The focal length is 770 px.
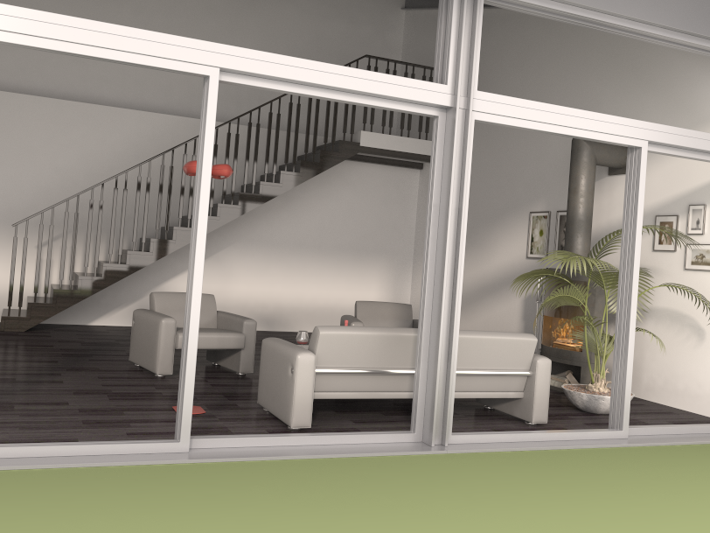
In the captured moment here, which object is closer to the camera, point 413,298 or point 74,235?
point 74,235

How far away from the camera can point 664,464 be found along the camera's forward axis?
16.7 feet

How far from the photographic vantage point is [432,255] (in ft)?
16.7

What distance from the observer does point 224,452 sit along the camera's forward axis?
177 inches

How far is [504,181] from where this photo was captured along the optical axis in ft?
33.6

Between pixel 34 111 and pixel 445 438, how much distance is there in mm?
7756

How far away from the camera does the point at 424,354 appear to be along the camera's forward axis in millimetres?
5104

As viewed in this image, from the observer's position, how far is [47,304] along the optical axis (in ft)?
31.1

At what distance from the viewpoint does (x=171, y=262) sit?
36.2 ft

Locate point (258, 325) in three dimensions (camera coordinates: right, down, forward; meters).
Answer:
(-1.43, 0.87, 11.56)

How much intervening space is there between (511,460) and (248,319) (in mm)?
3236

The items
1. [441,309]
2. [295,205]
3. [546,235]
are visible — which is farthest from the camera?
[295,205]

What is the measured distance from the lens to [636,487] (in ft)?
14.7

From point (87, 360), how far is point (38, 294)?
3.23 m

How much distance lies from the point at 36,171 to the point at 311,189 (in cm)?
387

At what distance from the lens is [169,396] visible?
614 cm

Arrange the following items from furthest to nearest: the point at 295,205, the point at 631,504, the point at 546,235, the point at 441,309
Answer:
the point at 295,205, the point at 546,235, the point at 441,309, the point at 631,504

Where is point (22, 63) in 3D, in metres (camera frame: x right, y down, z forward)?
(-4.76, -2.91, 11.06)

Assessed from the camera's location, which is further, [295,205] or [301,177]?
[295,205]

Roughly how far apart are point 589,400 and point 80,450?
13.8 ft

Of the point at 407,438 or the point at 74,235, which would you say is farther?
the point at 74,235

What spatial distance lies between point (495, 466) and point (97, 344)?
218 inches

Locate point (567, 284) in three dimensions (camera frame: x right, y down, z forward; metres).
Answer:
(1.95, 0.16, 7.13)
